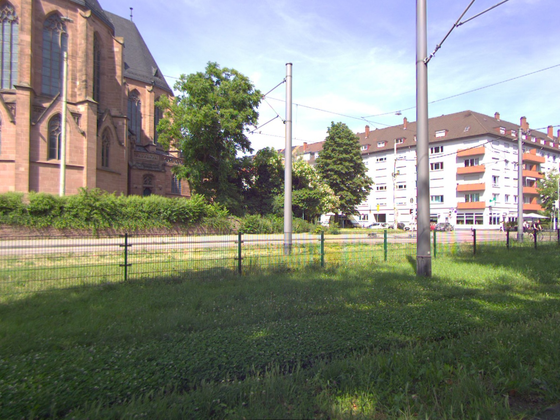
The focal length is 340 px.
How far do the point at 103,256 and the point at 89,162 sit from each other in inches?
858

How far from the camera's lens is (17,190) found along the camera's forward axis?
24.0 m

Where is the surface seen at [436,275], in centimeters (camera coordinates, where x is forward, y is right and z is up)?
(755, 344, -140)

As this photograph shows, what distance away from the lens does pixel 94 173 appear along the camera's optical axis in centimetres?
3244

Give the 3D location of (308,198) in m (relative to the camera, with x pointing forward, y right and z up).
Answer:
(40.45, 3.36, 1.30)

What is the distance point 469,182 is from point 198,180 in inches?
1787

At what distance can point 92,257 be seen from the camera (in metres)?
12.8

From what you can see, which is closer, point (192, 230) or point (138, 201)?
point (138, 201)

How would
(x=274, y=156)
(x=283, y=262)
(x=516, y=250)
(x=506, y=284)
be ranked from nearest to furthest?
1. (x=506, y=284)
2. (x=283, y=262)
3. (x=516, y=250)
4. (x=274, y=156)

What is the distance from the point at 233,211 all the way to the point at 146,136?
65.8 feet

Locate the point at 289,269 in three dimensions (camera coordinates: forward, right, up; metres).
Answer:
(9.36, 0.28, -1.55)

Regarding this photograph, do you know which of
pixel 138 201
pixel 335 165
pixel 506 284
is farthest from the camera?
pixel 335 165

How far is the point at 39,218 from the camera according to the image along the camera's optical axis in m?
24.1

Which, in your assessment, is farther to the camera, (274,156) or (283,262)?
(274,156)

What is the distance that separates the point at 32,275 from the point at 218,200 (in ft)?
90.2

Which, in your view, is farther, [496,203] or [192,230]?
[496,203]

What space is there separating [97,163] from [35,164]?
16.8ft

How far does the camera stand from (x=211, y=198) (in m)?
38.7

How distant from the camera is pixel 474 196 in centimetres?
5794

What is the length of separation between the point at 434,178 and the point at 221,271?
61696 millimetres

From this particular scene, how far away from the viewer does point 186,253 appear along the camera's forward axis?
46.7 ft

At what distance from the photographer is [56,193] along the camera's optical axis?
982 inches

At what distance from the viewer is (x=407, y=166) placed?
65808 millimetres
